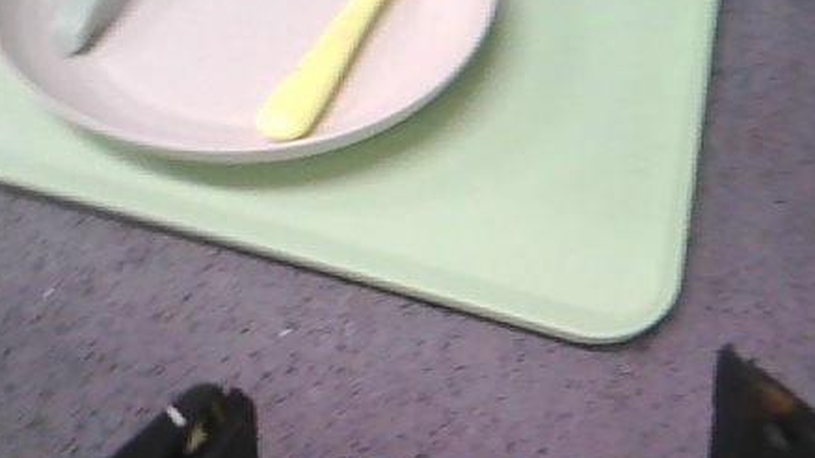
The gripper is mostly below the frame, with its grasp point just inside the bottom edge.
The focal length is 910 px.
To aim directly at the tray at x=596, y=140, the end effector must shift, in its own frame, down.
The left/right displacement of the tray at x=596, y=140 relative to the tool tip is 5cm right.
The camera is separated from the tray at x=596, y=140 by 39cm.
